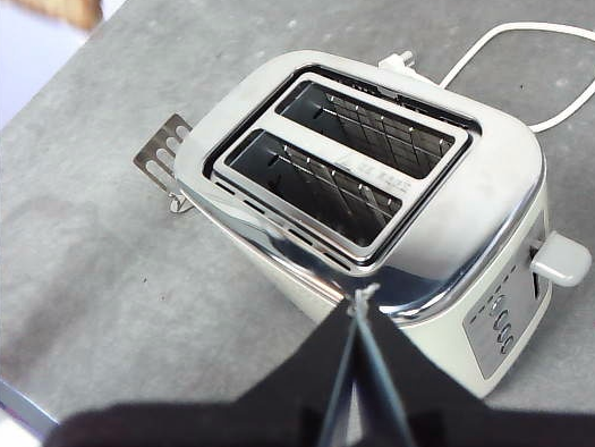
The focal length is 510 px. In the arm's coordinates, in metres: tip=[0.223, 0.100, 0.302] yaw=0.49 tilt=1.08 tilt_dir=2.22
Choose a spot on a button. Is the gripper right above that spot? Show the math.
Button: at (560, 259)
Going straight down, the gripper lands: below the image
Offset right in the image ≈ 0.072 m
Offset up in the image ≈ 0.099 m
Image right, in the arm's axes = (cos(yaw), sin(yaw)) = (cos(0.49), sin(0.49)) = (0.882, 0.471)
Image up, in the arm's axes = (-sin(yaw), cos(yaw)) = (-0.471, 0.882)
Move = offset right × image right + offset up × image up = 0.072 × (0.882, 0.471) + 0.099 × (-0.471, 0.882) = (0.017, 0.121) m
Goal = tip + move = (0.223, 0.100) + (0.017, 0.121) = (0.240, 0.221) m
Length of the move = √(0.017² + 0.121²) = 0.122 m
Lined up (within 0.02 m)? 0.122 ≥ 0.02, so no
